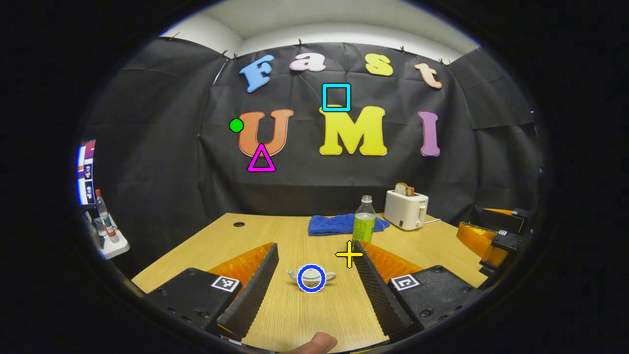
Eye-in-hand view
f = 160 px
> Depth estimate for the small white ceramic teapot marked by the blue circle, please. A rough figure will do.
Around 25 cm
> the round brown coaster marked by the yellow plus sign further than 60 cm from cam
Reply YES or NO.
NO
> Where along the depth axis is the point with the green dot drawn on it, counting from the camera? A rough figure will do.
Around 76 cm
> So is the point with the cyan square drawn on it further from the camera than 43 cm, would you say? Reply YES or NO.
YES
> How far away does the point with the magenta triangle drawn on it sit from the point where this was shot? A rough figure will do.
Around 76 cm
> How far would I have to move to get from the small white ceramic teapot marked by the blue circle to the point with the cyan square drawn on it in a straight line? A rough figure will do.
Around 87 cm
